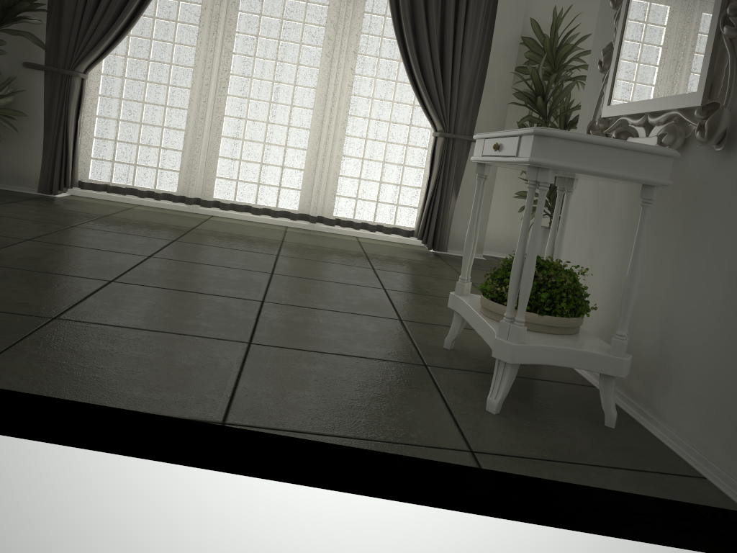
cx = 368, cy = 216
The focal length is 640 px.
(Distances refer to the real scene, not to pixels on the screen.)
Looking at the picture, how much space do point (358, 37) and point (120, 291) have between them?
3.09 meters

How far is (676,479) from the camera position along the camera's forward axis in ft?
5.05

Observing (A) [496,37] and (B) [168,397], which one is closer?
(B) [168,397]

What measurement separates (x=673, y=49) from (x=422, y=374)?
4.18ft

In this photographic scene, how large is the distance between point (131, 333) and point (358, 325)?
0.87 meters

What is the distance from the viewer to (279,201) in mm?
4943

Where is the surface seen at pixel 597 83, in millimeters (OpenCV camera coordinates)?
(937, -541, 2598)

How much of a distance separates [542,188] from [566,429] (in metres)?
0.67

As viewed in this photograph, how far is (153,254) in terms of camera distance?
10.7ft

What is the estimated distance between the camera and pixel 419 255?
191 inches

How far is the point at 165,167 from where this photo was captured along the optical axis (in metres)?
4.85

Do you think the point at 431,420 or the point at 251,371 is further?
the point at 251,371

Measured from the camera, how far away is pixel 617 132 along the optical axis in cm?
222

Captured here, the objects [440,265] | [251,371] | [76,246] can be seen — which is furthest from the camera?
[440,265]

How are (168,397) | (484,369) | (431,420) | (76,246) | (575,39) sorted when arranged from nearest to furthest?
(168,397)
(431,420)
(484,369)
(76,246)
(575,39)

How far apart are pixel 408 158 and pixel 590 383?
3067 millimetres

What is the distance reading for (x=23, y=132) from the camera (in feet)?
15.8

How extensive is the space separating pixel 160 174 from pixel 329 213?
132 cm

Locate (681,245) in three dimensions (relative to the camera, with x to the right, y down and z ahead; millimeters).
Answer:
(920, 84, 1866)

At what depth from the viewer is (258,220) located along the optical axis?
5280 mm

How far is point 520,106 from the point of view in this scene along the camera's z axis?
214 inches

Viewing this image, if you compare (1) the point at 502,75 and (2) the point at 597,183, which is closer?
(2) the point at 597,183

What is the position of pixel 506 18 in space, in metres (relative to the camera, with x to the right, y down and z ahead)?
(1.10, -1.58, 5.06)
